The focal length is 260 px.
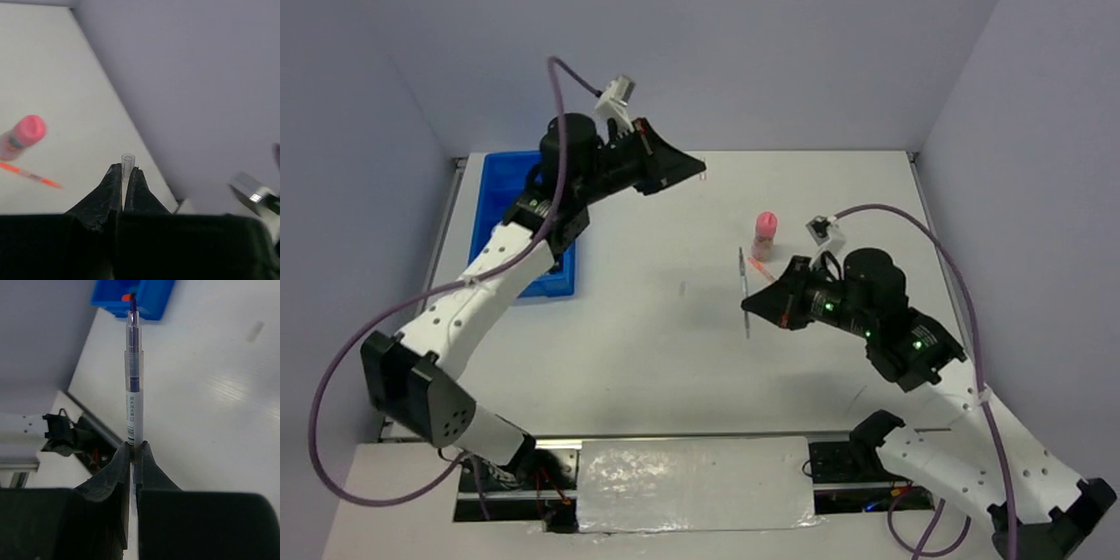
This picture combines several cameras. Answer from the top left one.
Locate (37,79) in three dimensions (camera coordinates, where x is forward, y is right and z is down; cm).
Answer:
(59.3, -23.9, -14.1)

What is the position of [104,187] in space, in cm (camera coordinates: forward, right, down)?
(10.6, -1.5, 2.0)

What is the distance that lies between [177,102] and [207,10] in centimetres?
24.5

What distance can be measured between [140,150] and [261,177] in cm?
35.3

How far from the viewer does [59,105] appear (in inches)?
24.18

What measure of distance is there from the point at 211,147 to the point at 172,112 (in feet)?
0.50

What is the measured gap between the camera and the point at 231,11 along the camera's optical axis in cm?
59.2

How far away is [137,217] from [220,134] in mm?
713

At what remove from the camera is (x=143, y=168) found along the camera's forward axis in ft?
2.54

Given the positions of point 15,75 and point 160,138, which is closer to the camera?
point 15,75

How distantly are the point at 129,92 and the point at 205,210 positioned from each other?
0.45m

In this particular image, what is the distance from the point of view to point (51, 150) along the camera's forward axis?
551 millimetres

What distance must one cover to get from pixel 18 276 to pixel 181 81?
712 mm

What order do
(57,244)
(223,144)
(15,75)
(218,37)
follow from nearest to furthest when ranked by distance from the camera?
(57,244) → (15,75) → (218,37) → (223,144)

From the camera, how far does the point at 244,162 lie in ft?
2.33

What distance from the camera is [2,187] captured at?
1.467ft

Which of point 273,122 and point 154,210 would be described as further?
point 273,122

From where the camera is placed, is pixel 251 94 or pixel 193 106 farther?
pixel 193 106

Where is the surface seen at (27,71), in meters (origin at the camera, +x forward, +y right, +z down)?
(0.579, -0.258, -0.157)

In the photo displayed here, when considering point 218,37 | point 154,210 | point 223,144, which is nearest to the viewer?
point 154,210

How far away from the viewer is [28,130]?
1.264 ft

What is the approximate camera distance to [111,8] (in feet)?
2.37

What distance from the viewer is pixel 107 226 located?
0.07 metres
